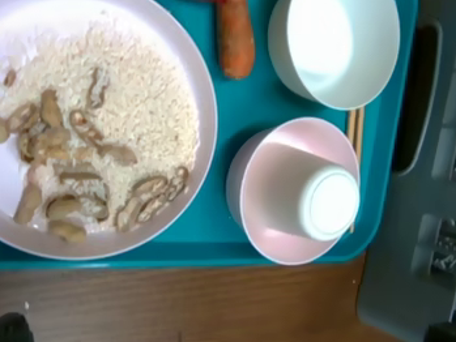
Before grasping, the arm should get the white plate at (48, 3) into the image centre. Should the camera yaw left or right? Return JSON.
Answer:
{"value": "left"}
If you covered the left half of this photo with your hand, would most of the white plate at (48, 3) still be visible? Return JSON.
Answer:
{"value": "no"}
